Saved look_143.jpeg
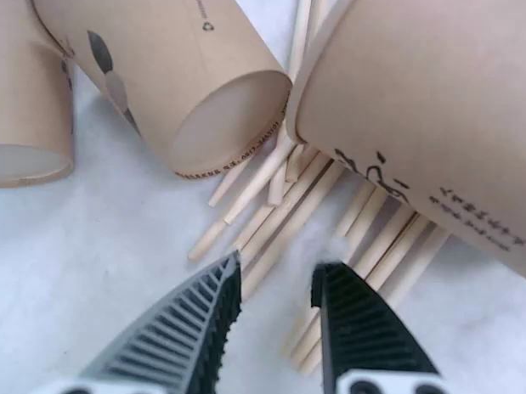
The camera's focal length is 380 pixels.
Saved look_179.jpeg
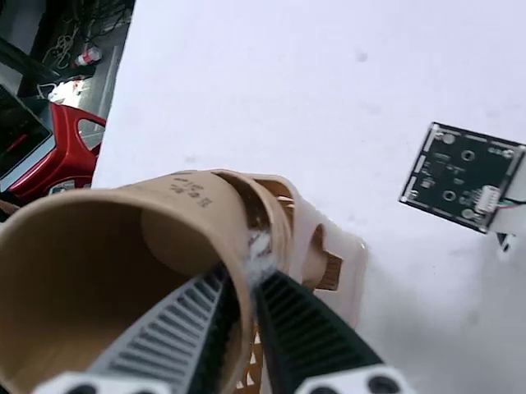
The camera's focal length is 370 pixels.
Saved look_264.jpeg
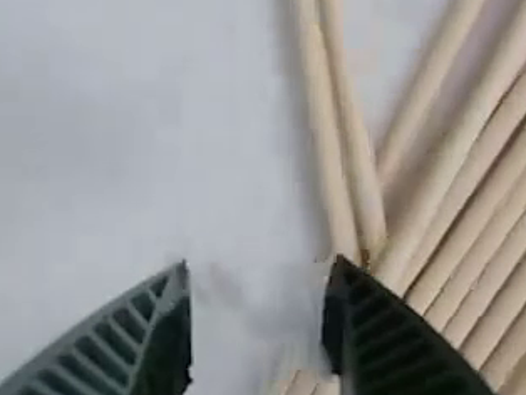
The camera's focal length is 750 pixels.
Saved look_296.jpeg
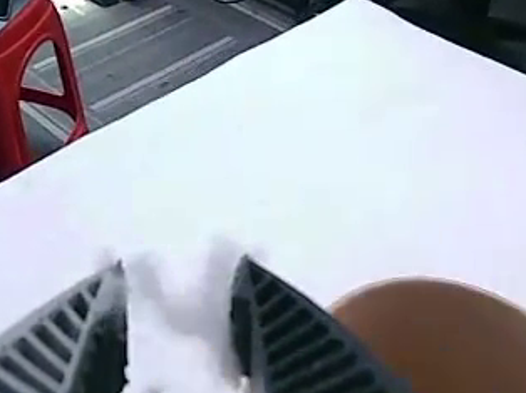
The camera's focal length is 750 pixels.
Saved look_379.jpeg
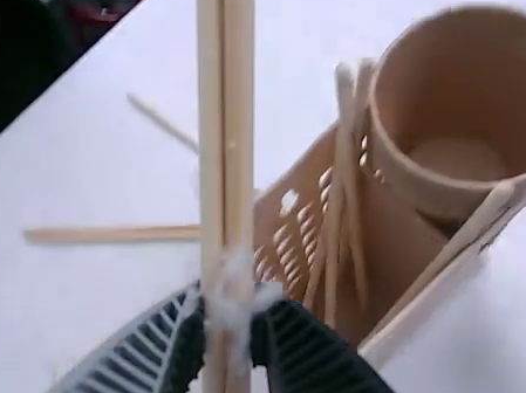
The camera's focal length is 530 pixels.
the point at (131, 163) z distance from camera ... 42.6 cm
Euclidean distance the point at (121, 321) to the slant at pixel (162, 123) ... 16.4 cm
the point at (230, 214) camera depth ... 11.8 cm
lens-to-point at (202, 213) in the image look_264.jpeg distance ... 18.3 cm
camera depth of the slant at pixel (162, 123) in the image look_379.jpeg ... 43.6 cm
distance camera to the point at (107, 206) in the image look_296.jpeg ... 49.6 cm
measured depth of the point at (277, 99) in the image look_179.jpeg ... 40.2 cm
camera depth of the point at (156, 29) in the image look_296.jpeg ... 210.2 cm
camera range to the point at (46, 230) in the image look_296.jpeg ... 47.6 cm
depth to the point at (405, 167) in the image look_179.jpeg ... 31.8 cm
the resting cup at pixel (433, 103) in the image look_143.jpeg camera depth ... 8.3 cm
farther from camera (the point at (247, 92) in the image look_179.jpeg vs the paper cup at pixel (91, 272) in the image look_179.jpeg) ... the point at (247, 92) in the image look_179.jpeg
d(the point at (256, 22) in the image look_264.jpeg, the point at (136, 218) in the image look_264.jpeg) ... 5.6 cm
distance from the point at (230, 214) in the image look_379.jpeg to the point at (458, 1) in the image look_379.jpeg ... 39.9 cm
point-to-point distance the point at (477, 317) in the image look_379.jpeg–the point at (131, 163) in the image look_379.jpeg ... 27.7 cm
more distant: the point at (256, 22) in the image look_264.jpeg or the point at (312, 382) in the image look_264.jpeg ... the point at (312, 382) in the image look_264.jpeg
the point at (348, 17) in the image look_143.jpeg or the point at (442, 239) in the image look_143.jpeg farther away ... the point at (442, 239) in the image look_143.jpeg
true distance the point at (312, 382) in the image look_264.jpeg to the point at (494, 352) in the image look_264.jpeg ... 4.6 cm
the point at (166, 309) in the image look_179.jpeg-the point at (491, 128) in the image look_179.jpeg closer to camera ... the point at (166, 309) in the image look_179.jpeg
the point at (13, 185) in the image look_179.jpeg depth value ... 117.5 cm
